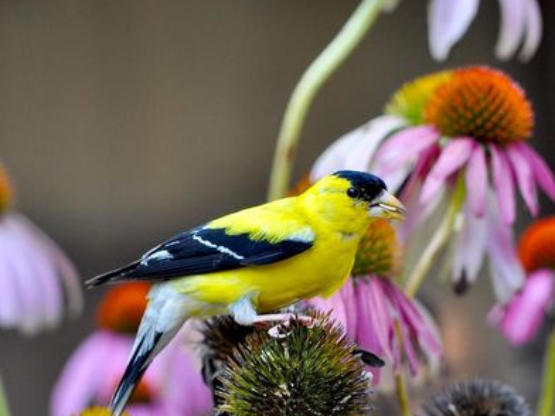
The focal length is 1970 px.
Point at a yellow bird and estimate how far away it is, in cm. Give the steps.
Location: (252, 262)
Edges: (111, 401), (385, 191)
Size in pixels = √((385 − 111)² + (401 − 191)²) = 345 px
Real size ≈ 10.2 cm
Distance = focal length × real size / size in pixels = 1970 × 10.2 / 345 = 58.2 cm
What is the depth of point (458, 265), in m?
0.70
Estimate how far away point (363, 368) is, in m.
0.60
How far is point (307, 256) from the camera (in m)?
0.58
